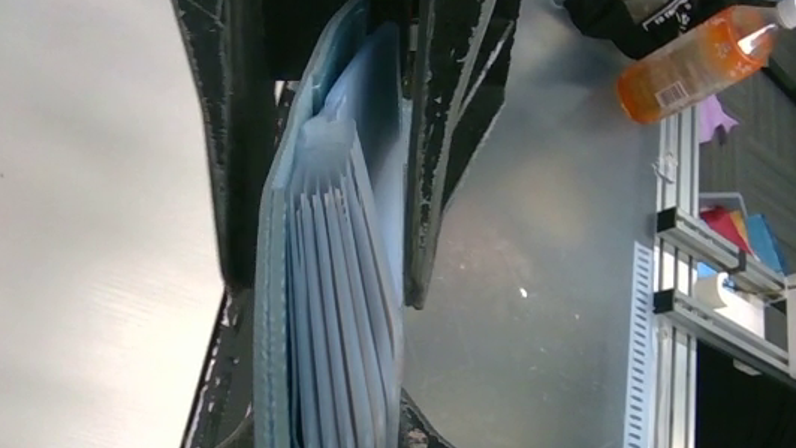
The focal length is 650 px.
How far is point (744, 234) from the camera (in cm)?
227.6
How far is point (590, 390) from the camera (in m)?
0.69
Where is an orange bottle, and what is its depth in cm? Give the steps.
Position in the image: (720, 51)
Edges: (697, 25), (732, 83)
Apparent size = √((732 − 697)² + (83 − 25)²) = 68 px
Actual size ≈ 7.7 cm
Depth = focal length × actual size ÷ apparent size = 650 × 7.7 ÷ 68 = 73.6 cm
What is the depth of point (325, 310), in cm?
9.6
